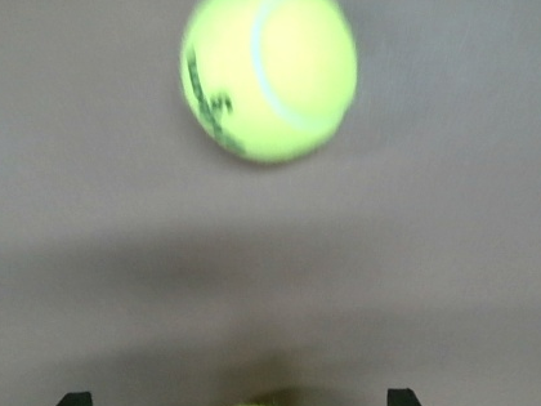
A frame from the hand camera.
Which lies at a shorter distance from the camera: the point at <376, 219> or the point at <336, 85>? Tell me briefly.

The point at <336, 85>, I think.

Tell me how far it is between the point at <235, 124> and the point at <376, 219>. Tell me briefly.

3.5 inches or so.

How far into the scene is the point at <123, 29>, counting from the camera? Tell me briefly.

That's 8.9 inches.

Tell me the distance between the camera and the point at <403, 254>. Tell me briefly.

9.0 inches.

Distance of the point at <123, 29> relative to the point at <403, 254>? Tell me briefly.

The distance is about 6.4 inches.

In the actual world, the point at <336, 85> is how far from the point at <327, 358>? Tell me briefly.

It's about 5.1 inches.

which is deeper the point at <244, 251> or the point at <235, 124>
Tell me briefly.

The point at <244, 251>, I'd say.

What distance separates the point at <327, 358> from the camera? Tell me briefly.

It's about 9.2 inches away.

